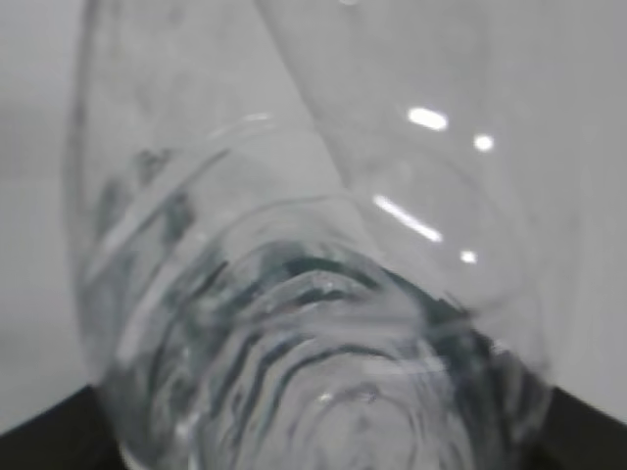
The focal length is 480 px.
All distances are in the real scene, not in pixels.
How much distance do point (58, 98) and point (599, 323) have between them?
417mm

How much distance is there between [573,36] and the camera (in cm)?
37.4

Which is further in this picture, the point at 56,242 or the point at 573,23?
the point at 573,23

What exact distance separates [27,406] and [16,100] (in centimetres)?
16.0

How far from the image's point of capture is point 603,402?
388 mm

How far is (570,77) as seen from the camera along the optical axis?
371mm

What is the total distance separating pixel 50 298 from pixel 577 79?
38.2 cm

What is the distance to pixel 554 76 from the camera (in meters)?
0.369

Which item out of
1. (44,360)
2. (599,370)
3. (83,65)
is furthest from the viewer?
(599,370)

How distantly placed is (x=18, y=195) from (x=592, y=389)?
1.403 feet

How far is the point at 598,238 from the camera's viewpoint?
14.81 inches

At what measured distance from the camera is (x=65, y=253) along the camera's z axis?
0.786 feet

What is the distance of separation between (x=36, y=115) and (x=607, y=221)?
396 mm

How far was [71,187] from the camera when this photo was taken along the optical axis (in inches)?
10.17

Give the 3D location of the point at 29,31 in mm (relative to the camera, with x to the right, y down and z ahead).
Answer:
(-171, -111, 290)

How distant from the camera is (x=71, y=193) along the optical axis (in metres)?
0.257

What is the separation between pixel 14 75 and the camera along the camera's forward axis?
268mm

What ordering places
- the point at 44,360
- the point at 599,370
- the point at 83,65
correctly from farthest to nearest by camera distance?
the point at 599,370 > the point at 83,65 > the point at 44,360

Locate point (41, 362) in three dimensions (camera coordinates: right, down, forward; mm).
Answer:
(-117, 62, 208)

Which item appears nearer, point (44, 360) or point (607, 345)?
point (44, 360)

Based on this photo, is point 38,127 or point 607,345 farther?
point 607,345

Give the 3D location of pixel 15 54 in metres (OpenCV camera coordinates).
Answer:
(-0.170, -0.093, 0.274)

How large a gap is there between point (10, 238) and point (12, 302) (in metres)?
0.031
